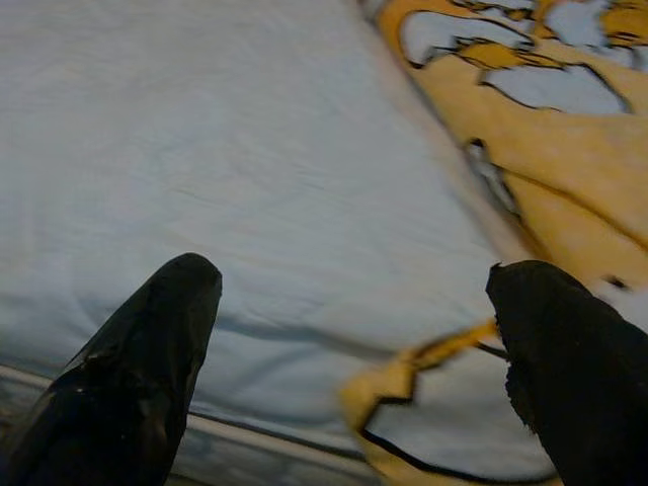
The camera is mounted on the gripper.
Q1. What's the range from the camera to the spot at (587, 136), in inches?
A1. 12.0in

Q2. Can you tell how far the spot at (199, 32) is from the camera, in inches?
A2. 22.1in

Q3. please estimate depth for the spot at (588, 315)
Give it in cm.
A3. 7.1cm

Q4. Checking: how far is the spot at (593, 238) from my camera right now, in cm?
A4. 25.4cm

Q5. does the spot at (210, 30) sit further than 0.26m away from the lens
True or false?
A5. true

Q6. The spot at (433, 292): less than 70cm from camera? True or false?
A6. true

